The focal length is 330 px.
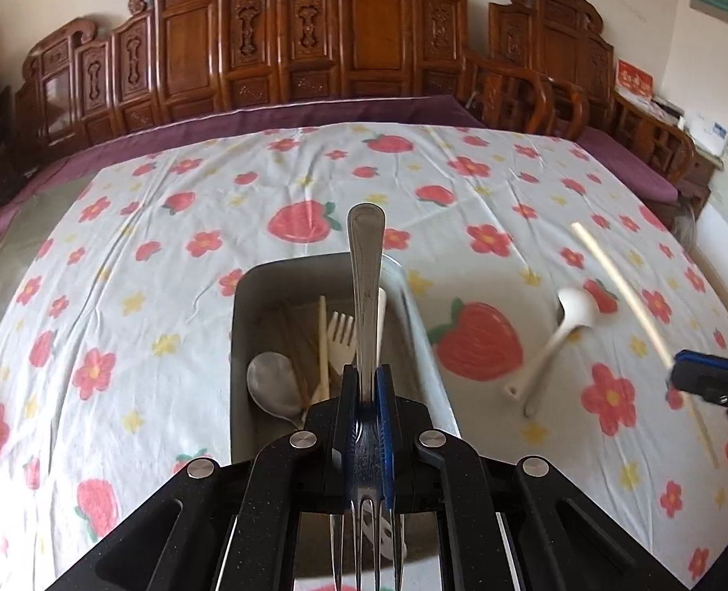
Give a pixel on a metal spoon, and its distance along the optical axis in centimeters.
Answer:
(274, 384), 21.5 centimeters

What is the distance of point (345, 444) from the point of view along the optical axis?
0.264 ft

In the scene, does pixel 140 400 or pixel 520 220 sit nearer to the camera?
pixel 140 400

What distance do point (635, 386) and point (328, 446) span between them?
30.6 centimetres

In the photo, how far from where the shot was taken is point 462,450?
0.075 metres

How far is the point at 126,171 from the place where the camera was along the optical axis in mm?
484

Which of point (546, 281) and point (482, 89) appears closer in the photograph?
point (546, 281)

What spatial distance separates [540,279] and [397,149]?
31.4 cm

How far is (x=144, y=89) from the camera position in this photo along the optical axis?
0.887 metres

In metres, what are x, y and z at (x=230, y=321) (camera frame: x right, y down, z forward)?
(-0.116, 0.023, 0.271)

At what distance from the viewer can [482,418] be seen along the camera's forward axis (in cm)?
21.9

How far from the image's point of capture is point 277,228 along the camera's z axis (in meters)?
0.354

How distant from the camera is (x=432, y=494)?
0.066 metres

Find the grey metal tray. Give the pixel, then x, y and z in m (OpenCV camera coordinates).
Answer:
(244, 303), at (-0.086, 0.006, 0.229)

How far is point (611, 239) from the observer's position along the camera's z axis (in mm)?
372

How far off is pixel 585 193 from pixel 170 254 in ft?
2.037

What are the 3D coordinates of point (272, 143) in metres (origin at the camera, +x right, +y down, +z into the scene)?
(-0.158, -0.260, 0.512)

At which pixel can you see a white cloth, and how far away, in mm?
[152,260], 321 mm

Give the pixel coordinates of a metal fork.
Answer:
[366,271]

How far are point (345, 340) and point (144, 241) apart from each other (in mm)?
297

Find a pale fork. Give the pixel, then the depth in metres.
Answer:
(342, 338), 0.244 metres

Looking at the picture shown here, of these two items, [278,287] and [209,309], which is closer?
[278,287]
